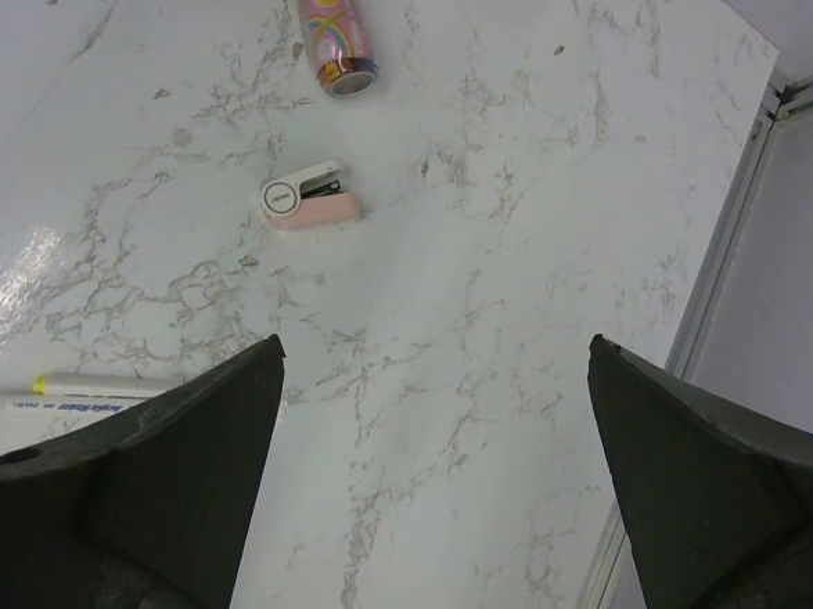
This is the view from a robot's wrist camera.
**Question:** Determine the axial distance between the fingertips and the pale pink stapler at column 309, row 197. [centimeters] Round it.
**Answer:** approx. 20 cm

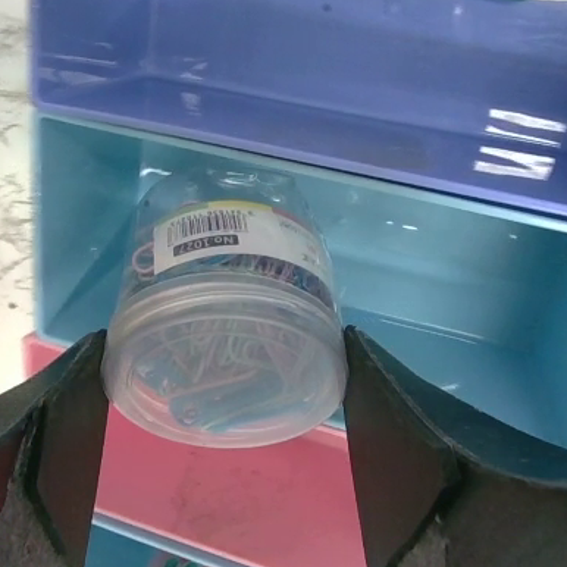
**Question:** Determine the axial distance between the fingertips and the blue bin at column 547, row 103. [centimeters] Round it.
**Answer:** approx. 7 cm

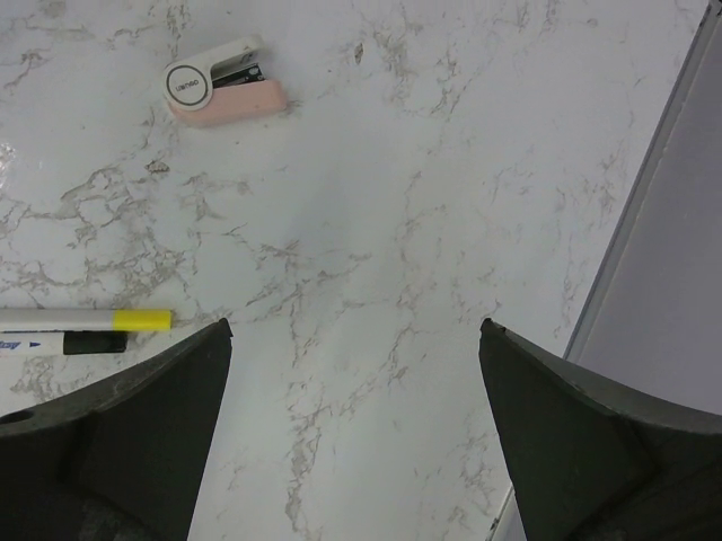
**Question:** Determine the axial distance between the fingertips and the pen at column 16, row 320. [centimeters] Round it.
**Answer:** approx. 5 cm

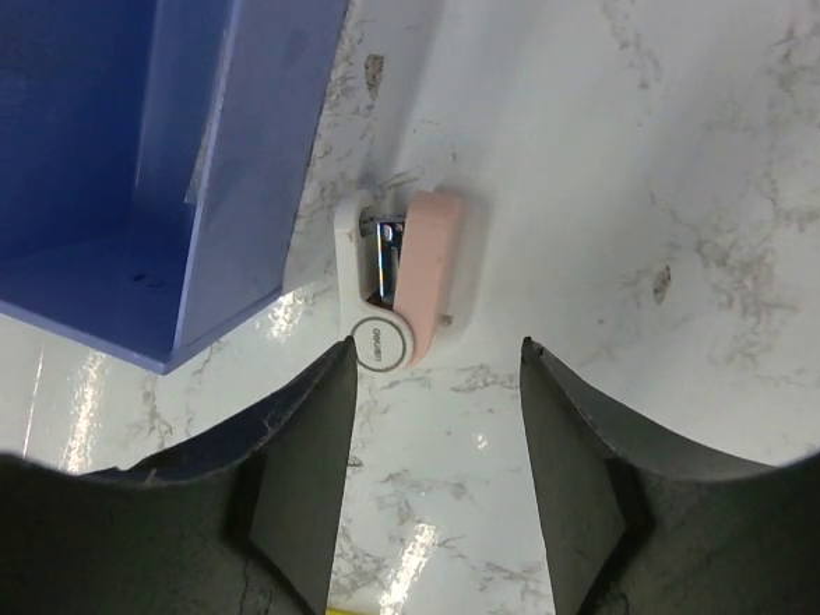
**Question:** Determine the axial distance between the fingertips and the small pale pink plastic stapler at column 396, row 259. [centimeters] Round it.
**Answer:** approx. 5 cm

